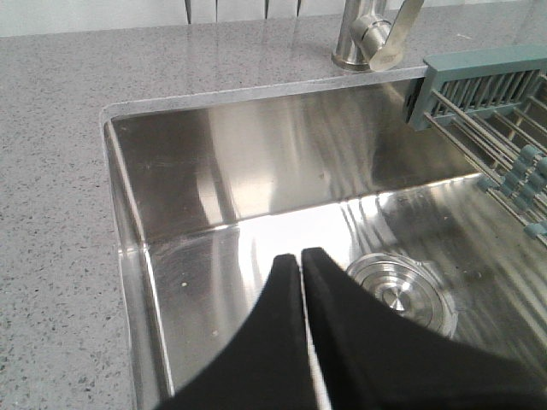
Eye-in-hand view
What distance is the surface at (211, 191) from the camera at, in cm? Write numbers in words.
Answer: forty-nine centimetres
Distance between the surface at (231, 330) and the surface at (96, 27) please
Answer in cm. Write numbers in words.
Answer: thirty-nine centimetres
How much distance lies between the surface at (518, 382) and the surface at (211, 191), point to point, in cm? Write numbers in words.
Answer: forty-five centimetres
